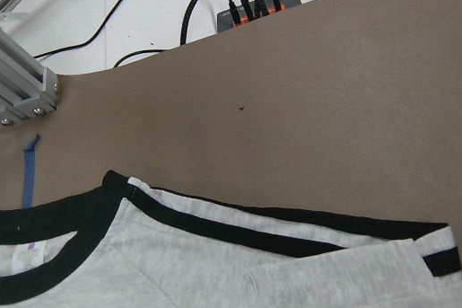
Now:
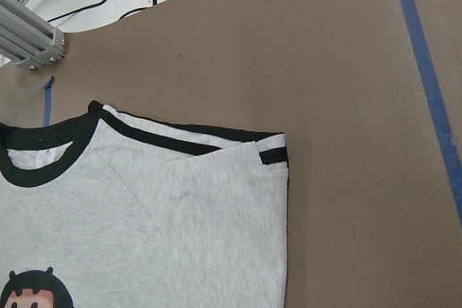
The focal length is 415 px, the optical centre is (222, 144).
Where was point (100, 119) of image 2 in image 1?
[124, 199]
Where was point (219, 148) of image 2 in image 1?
[338, 247]
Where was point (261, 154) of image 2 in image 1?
[426, 259]
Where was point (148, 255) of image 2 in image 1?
out of view
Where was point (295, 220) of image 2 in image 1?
out of view
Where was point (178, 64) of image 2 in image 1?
[239, 119]
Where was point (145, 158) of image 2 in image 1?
[205, 260]
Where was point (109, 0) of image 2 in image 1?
[96, 41]
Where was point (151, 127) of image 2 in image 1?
[211, 211]
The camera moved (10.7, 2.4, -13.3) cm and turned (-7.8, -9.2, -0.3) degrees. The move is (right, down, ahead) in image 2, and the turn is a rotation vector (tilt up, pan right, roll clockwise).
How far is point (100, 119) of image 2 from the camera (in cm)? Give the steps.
Match in image 1: (124, 199)
Lens distortion: small
Corrected for the turn = (124, 199) rotated by (7.8, 9.2, 0.3) degrees = (193, 141)
Shift in x = 193 - 100 = 93 px
Pixels from centre = 193 - 222 = -29 px
Depth = (focal length * move right - pixels from centre * move ahead) / shift = (415 * 10.7 - (-29) * (-13.3)) / 93 = (4440.5 - 385.7) / 93 = 4054.8 / 93 = 43.6 cm
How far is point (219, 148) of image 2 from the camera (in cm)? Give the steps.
Match in image 1: (338, 247)
Lens distortion: small
Corrected for the turn = (338, 247) rotated by (7.8, 9.2, 0.3) degrees = (410, 194)
Shift in x = 410 - 219 = 191 px
Pixels from centre = 410 - 222 = 188 px
Depth = (focal length * move right - pixels from centre * move ahead) / shift = (415 * 10.7 - 188 * (-13.3)) / 191 = (4440.5 - (-2500.4)) / 191 = 6940.9 / 191 = 36.3 cm
